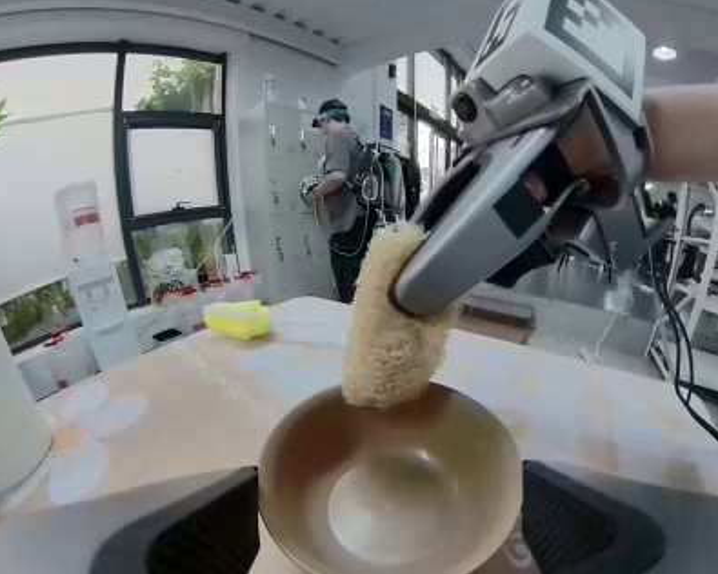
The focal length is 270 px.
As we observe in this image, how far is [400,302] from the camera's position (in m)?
0.12

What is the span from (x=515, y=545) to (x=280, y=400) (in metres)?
0.20

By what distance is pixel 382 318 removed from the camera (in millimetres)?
131

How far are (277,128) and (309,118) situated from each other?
36.5cm

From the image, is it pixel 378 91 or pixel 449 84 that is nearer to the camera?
pixel 378 91

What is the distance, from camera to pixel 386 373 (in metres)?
0.13

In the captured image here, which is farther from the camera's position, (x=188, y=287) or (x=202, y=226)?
(x=202, y=226)

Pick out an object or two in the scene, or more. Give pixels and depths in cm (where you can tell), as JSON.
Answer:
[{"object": "sponge", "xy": [395, 322], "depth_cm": 13.0}, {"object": "bowl", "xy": [391, 493]}]

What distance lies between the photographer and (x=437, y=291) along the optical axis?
0.12 metres

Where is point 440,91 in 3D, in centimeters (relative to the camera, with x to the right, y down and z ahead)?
(164.9, -434.3, 534.8)

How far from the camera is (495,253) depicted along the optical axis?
0.361 ft

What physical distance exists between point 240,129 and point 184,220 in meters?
0.92

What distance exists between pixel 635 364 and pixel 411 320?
2.56m

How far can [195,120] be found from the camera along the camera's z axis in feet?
7.19

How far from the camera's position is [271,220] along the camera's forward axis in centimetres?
218.0

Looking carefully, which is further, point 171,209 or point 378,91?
point 378,91

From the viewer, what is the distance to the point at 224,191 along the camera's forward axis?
250.7 cm

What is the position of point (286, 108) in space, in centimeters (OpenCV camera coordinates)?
(-60.6, -146.8, 209.3)
